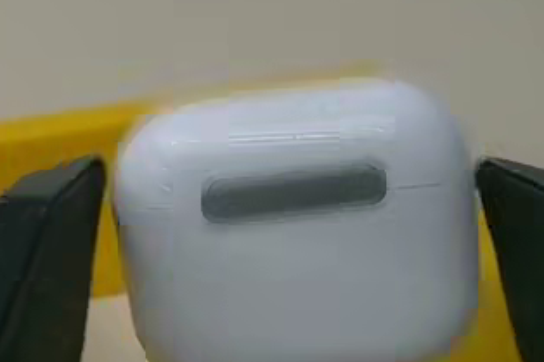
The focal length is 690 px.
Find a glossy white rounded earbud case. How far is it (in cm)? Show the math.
Location: (297, 248)
Endpoints: (127, 276), (477, 230)
Size in the image = √((477 - 127)² + (276 - 230)²) = 353 px
True size ≈ 4.8 cm
Distance from the camera = focal length × true size / size in the image = 690 × 4.8 / 353 = 9.4 cm
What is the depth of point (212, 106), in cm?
9.3
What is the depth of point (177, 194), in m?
0.09
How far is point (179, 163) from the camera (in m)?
0.09
